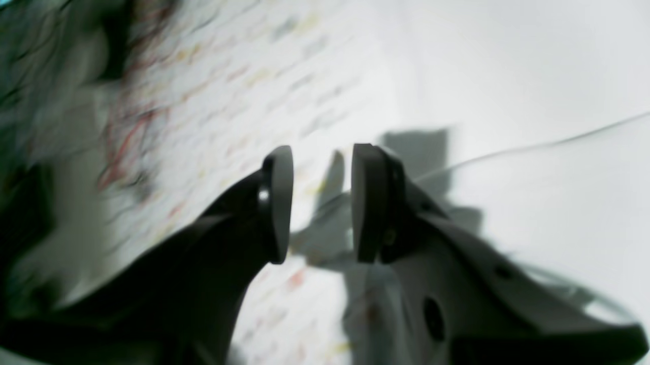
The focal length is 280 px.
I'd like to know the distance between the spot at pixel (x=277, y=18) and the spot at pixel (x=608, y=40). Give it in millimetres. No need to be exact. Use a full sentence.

The real-world distance between the spot at pixel (x=277, y=18) and the spot at pixel (x=608, y=40) is approximately 201 mm.

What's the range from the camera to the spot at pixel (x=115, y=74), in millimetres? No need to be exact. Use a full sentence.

Seen from the camera, the spot at pixel (x=115, y=74) lies at a depth of 368 mm.

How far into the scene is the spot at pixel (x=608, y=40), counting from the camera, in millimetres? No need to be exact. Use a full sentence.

The z-distance from the camera to the spot at pixel (x=608, y=40) is 113 mm.

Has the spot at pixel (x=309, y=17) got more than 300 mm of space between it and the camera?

nope

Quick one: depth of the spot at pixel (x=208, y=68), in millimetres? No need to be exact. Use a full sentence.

Measured from the camera, the spot at pixel (x=208, y=68) is 261 mm away.

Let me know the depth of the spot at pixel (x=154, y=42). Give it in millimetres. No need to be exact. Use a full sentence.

Measured from the camera, the spot at pixel (x=154, y=42) is 315 mm away.

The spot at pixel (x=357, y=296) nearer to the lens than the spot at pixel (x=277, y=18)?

yep

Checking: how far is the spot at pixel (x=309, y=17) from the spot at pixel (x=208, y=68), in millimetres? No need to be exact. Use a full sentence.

The estimated distance from the spot at pixel (x=208, y=68) to the spot at pixel (x=309, y=17) is 118 mm.

